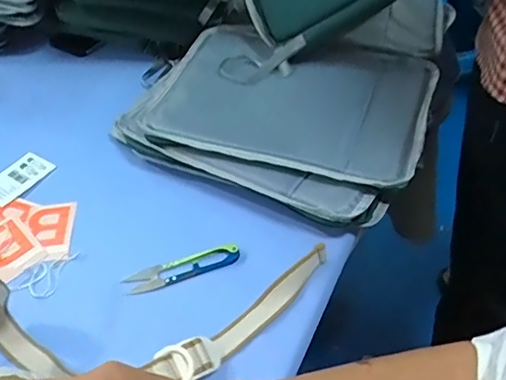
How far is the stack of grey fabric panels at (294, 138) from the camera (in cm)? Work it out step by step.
Opposite edges: (121, 115), (411, 177)
Actual size ≈ 35.7 cm
Size in the image = √((411 − 121)² + (177 − 115)²) = 297 px
Focal length ≈ 520 px
Distance = focal length × actual size ÷ size in the image = 520 × 35.7 ÷ 297 = 62.5 cm
